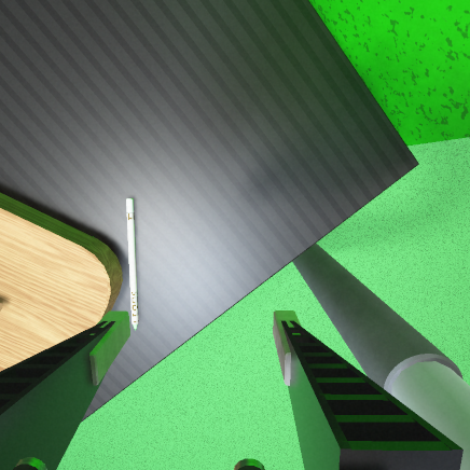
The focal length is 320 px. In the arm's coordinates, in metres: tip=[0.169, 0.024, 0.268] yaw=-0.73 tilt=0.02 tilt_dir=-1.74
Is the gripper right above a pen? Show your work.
Pen: pixel (132, 261)
Going straight down, the gripper lands at: (220, 231)
Error right in the image ~ -0.094 m
Error up in the image ~ -0.029 m
Image right, in the arm's axes = (cos(yaw), sin(yaw)) = (cos(-0.73), sin(-0.73)) = (0.745, -0.667)
Image up, in the arm's axes = (-sin(yaw), cos(yaw)) = (0.667, 0.745)
Move = error right * image right + error up * image up = -0.094 * (0.745, -0.667) + (-0.029) * (0.667, 0.745) = (-0.089, 0.041) m
Goal = tip + move = (0.169, 0.024) + (-0.089, 0.041) = (0.080, 0.065) m
Length of the move = sqrt((-0.089)**2 + 0.041**2) = 0.098 m
Lined up (within 0.02 m)? 0.098 >= 0.02, so no
